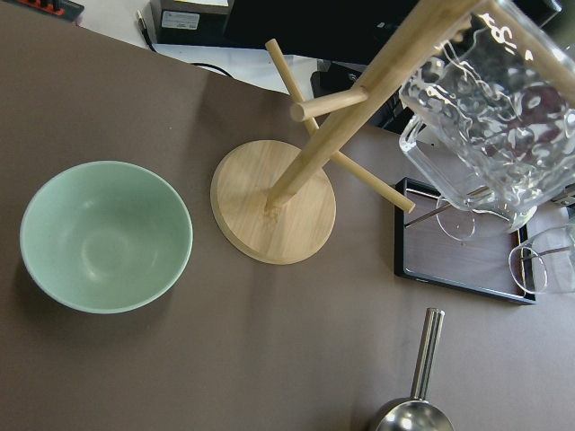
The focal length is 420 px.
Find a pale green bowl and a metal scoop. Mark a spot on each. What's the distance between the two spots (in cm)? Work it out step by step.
Pale green bowl: pixel (106, 235), depth ≈ 39.3 cm
Metal scoop: pixel (411, 413), depth ≈ 41.9 cm
Offset in the image plane ≈ 34.7 cm
Depth offset = 41.9 - 39.3 = 2.6 cm
Straight-line distance = √(offset in the image plane² + depth offset²) = √(34.7² + 2.6²) = 34.8 cm
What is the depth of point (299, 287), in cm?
45.8
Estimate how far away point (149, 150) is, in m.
0.449
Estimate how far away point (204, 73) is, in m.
0.508
